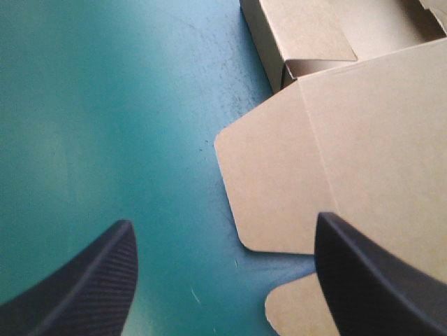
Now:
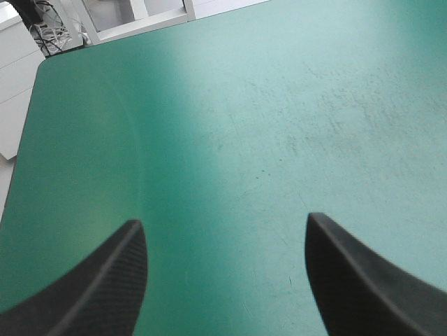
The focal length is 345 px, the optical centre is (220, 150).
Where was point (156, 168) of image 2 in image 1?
[85, 142]
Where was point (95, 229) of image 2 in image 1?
[25, 220]
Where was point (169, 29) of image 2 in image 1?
out of view
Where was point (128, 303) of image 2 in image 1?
on the gripper
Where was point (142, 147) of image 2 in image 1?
[66, 115]
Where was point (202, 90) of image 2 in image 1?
[131, 35]
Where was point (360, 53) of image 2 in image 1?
out of view
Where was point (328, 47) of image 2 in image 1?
out of view
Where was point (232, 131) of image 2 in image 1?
[171, 92]
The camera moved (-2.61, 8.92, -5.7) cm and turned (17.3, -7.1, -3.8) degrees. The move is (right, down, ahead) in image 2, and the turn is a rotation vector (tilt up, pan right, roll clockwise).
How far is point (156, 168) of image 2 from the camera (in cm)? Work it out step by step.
Same point in image 1: (85, 142)
Lens distortion: small
With the camera's turn undone = (85, 142) rotated by (-17.3, 7.1, 3.8) degrees = (126, 239)
Disparity in y = 239 - 168 = 71 px
Pixels from centre = 239 - 150 = 89 px
Depth = (focal length × move down - pixels from centre × move ahead) / disparity = (345 × 8.92 - 89 × (-5.7)) / 71 = (3077.4 - (-507.3)) / 71 = 3584.7 / 71 = 50.5 cm
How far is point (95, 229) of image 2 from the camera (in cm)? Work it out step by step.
Same point in image 1: (25, 220)
Lens distortion: small
With the camera's turn undone = (25, 220) rotated by (-17.3, 7.1, 3.8) degrees = (53, 318)
Disparity in y = 318 - 229 = 89 px
Pixels from centre = 318 - 150 = 168 px
Depth = (focal length × move down - pixels from centre × move ahead) / disparity = (345 × 8.92 - 168 × (-5.7)) / 89 = (3077.4 - (-957.6)) / 89 = 4035 / 89 = 45.3 cm
